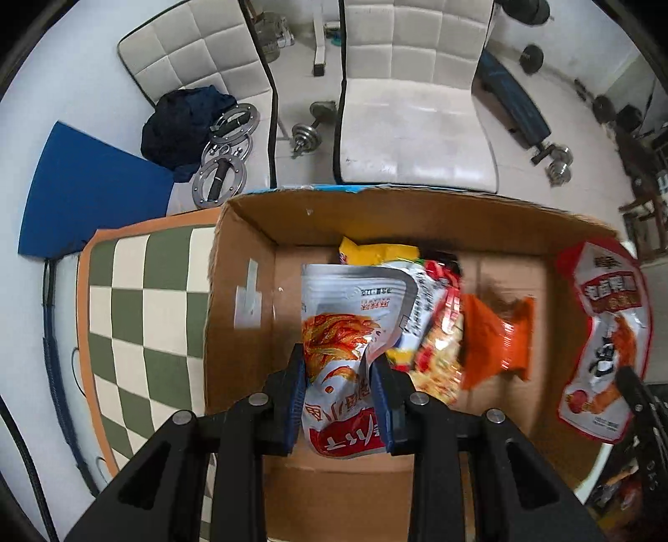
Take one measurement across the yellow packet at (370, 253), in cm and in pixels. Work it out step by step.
Real size ≈ 6.4 cm
Edge pixels: (339, 250), (414, 259)
Size in the image = √((414 - 339)² + (259 - 250)²) = 76 px
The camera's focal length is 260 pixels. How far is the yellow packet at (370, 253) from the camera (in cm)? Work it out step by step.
Depth = focal length × real size / size in the image = 260 × 6.4 / 76 = 21.9 cm
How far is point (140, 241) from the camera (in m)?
0.27
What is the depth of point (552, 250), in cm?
19.2
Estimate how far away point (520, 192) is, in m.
0.94
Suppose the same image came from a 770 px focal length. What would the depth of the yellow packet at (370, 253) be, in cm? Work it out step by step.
Depth = focal length × real size / size in the image = 770 × 6.4 / 76 = 64.8 cm
